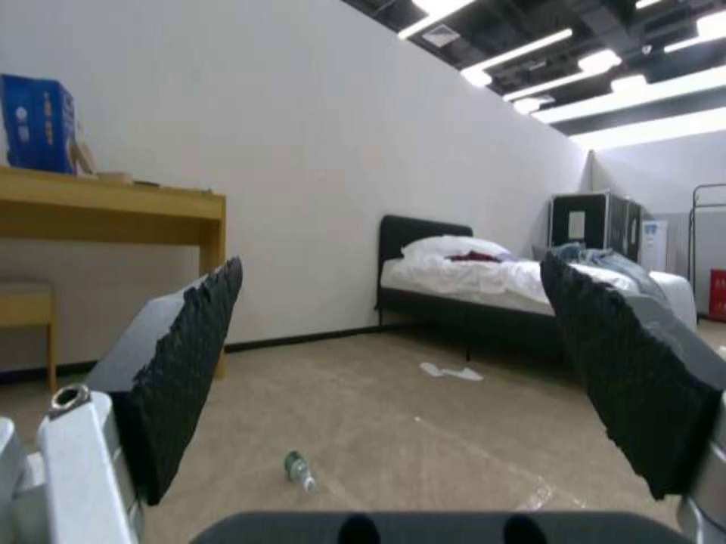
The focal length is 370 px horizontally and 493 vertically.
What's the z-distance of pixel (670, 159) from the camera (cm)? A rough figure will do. Depth: 535 cm.
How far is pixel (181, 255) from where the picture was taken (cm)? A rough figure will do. 236 cm.
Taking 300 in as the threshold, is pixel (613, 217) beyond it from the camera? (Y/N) N
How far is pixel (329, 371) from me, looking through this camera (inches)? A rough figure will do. Its depth is about 90 in.
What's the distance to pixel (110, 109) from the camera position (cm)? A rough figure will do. Its depth is about 207 cm.
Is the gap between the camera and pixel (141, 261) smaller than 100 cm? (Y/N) N
